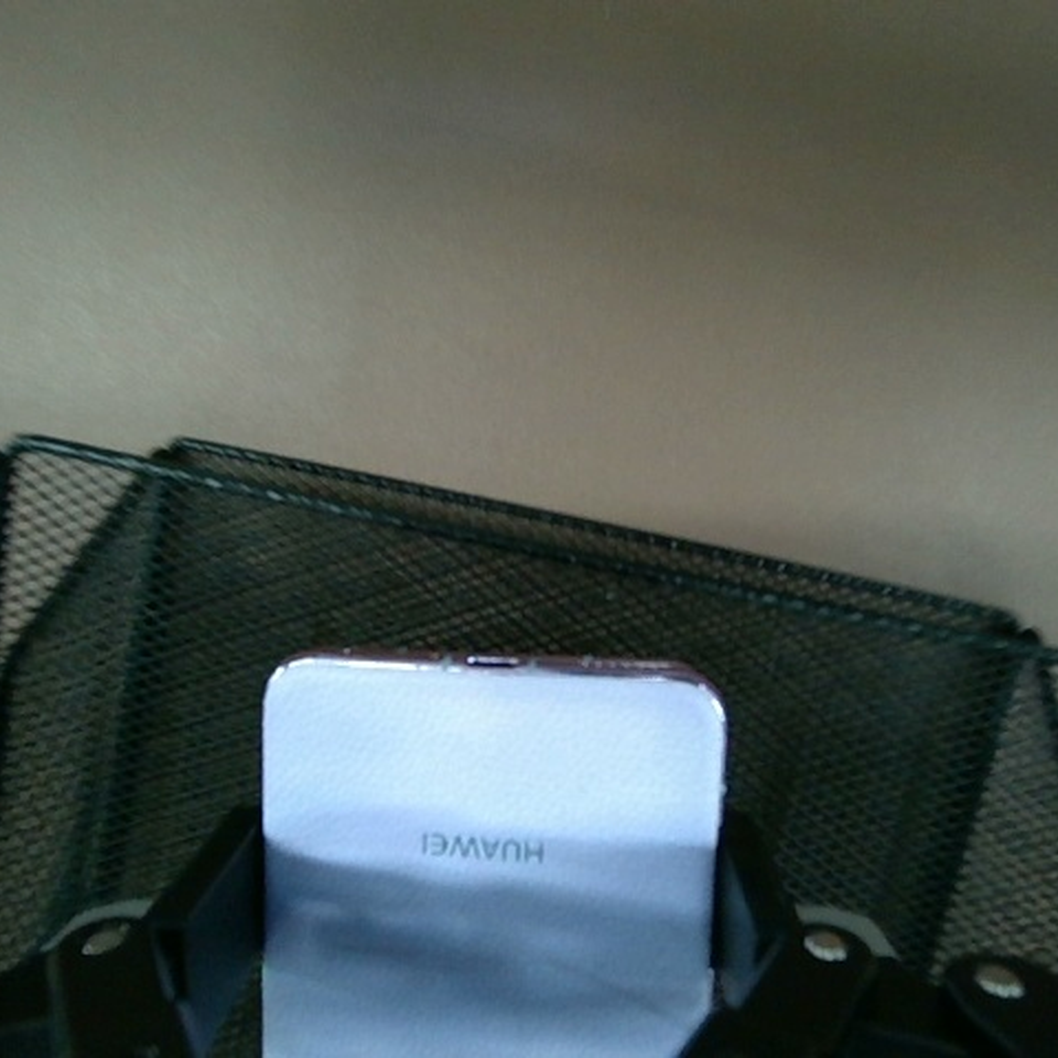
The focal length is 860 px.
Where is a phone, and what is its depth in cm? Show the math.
Pixel: (490, 851)
Edge pixels: (265, 856), (715, 856)
Size in pixels = 715 - 265 = 450 px
Real size: about 7.2 cm
Distance from the camera = focal length * real size / size in pixels = 860 * 7.2 / 450 = 13.8 cm
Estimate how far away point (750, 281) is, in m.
0.230
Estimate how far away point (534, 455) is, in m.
0.234
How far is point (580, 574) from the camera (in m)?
0.235
